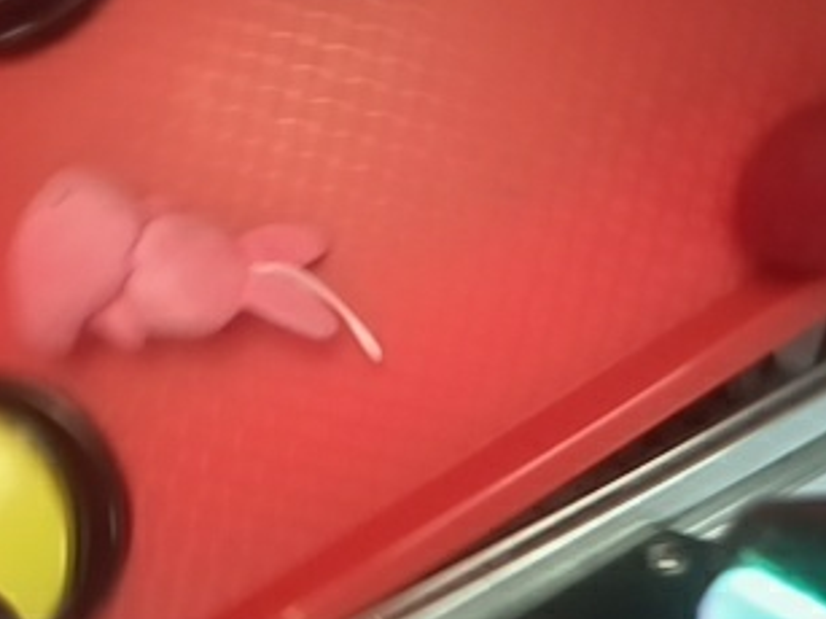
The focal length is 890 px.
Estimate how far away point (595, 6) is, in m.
0.26
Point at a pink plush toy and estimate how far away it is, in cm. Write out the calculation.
Location: (117, 270)
Edges: (11, 261), (307, 266)
Size in the image = √((307 − 11)² + (266 − 261)²) = 296 px
Actual size ≈ 7.9 cm
Distance from the camera = focal length × actual size / size in the image = 890 × 7.9 / 296 = 23.8 cm
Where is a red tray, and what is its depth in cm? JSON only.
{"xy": [517, 111], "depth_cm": 26.3}
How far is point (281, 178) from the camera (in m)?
0.26
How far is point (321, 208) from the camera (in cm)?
26.2
